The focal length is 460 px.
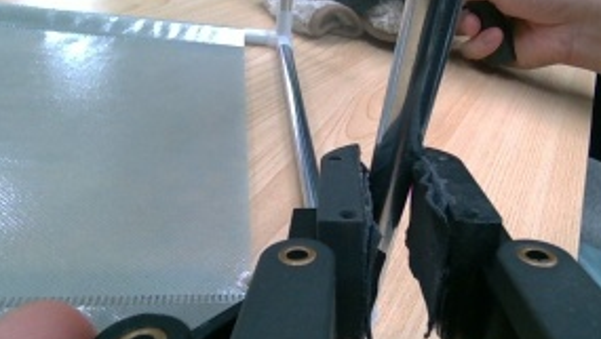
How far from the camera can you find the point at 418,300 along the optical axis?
0.171m

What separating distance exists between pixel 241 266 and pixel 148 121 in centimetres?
11.1

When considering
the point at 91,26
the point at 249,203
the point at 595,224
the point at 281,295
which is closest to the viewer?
the point at 281,295

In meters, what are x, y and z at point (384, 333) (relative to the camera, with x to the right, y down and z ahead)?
(0.030, 0.058, 0.157)

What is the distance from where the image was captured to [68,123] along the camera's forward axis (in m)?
0.237

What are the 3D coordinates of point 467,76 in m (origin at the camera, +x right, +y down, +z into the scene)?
(0.133, -0.074, 0.355)

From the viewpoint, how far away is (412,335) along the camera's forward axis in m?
0.158

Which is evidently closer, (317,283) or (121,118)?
(317,283)

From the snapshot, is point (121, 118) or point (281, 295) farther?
point (121, 118)

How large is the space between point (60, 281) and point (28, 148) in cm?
8.4

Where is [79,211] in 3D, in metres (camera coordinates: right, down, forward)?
(-0.087, 0.017, 0.189)

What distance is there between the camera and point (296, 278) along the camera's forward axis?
66mm

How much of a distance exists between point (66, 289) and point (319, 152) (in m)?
0.132

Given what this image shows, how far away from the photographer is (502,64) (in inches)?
14.42

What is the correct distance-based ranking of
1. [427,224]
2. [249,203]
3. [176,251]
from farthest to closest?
[249,203] → [176,251] → [427,224]

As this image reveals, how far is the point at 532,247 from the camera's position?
6.9 cm

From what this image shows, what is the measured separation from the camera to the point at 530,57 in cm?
34.1

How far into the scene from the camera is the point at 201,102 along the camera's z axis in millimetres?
270

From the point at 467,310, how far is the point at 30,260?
0.504 ft

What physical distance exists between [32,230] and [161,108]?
0.101m

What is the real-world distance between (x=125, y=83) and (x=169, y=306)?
16.4 centimetres

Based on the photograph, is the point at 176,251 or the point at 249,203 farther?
the point at 249,203

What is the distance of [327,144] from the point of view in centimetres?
25.0
